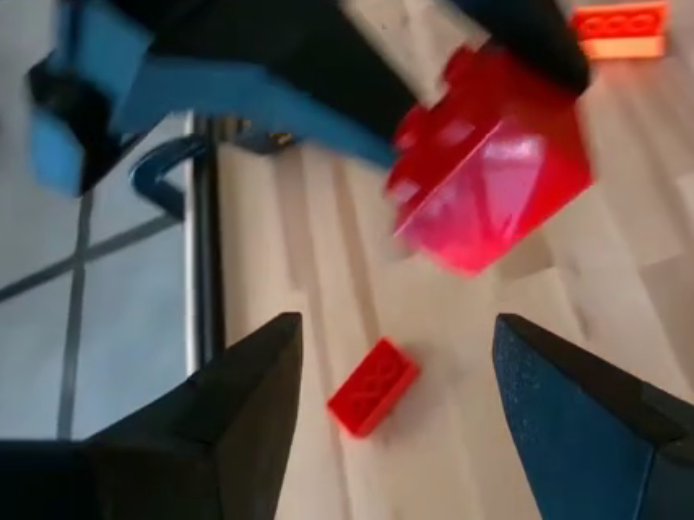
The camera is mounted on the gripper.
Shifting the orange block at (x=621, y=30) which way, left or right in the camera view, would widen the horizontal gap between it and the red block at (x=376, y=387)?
Right.
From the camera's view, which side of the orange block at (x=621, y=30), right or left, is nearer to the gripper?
Left.
